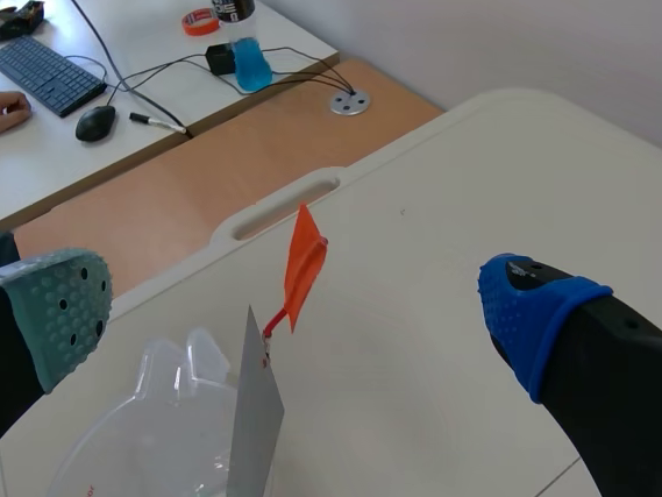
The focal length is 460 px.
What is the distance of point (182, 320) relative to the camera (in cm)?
32.7

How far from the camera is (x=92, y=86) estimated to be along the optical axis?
942 mm

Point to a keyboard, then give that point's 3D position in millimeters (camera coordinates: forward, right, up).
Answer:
[50,76], at (997, -611, 376)

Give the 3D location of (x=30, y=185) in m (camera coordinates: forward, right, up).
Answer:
(0.795, -0.523, 0.110)

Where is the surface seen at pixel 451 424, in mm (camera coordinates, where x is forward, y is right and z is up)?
(260, 70, -102)

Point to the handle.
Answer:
(304, 264)

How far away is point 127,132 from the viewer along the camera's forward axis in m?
0.850

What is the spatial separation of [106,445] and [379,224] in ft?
0.770

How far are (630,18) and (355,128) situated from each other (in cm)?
41.4

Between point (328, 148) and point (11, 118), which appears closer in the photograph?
point (328, 148)

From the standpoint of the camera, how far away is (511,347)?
10.0cm

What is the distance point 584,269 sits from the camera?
30.9 cm

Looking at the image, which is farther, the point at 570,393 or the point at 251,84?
the point at 251,84

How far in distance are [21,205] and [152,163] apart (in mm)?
225

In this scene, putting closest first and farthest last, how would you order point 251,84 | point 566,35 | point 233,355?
point 233,355, point 566,35, point 251,84

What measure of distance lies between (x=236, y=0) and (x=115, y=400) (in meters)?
0.681

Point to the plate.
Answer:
[257,426]

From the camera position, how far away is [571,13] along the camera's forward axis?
508 mm

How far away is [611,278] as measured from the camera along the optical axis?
301 millimetres

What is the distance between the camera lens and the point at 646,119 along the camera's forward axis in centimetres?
49.9
